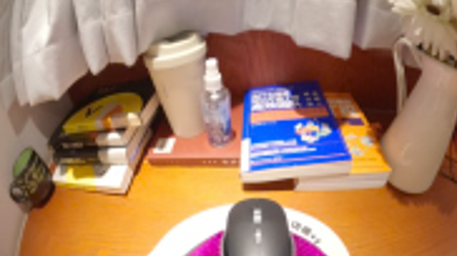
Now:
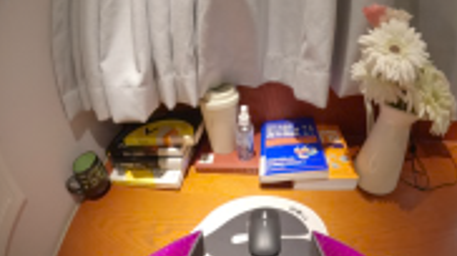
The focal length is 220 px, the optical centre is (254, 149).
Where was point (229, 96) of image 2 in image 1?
[188, 46]
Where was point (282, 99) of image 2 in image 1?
[273, 56]
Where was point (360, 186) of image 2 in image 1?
[391, 183]
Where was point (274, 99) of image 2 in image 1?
[262, 56]
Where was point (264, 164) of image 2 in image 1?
[249, 151]
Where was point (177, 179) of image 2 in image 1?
[121, 178]
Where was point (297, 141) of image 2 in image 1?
[298, 116]
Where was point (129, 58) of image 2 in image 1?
[45, 12]
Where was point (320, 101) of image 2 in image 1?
[340, 46]
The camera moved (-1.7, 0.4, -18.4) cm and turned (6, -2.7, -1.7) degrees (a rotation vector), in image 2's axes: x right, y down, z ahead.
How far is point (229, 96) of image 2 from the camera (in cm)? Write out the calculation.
Same point in image 1: (188, 46)
Lens distortion: too large to triangulate
Depth ≈ 45.8 cm
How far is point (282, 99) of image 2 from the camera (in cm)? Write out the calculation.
Same point in image 1: (273, 56)
Lens distortion: too large to triangulate
Depth ≈ 57.9 cm
